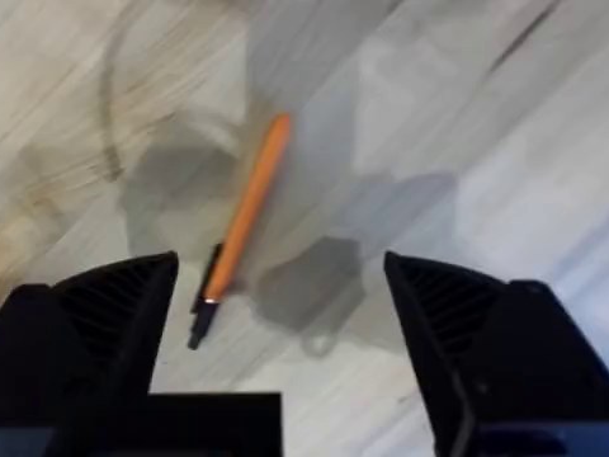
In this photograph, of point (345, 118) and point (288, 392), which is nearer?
point (345, 118)

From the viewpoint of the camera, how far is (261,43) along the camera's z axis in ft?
0.782

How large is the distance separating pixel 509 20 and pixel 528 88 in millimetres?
37

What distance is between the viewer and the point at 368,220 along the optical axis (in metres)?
0.266

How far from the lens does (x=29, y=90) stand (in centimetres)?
23.3

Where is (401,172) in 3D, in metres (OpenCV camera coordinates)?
(0.053, -0.031, 0.261)

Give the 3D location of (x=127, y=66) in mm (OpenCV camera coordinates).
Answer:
(-92, -84, 234)

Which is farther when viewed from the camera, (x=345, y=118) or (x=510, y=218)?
(x=510, y=218)

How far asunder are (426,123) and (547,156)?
71 mm

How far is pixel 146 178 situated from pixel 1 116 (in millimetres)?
81

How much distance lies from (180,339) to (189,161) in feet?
0.348

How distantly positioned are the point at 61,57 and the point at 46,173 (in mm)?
61

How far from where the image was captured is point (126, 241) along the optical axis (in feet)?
0.841

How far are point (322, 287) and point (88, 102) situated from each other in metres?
0.164

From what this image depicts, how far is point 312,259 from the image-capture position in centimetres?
26.8

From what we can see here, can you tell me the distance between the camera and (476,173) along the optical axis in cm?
26.5

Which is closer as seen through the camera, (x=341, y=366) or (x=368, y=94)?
(x=368, y=94)

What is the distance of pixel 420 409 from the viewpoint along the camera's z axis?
0.299 metres

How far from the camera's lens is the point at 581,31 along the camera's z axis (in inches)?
9.93

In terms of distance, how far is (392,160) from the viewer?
0.259 m

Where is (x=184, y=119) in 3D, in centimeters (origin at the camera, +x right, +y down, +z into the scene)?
(-6.4, -5.8, 24.4)
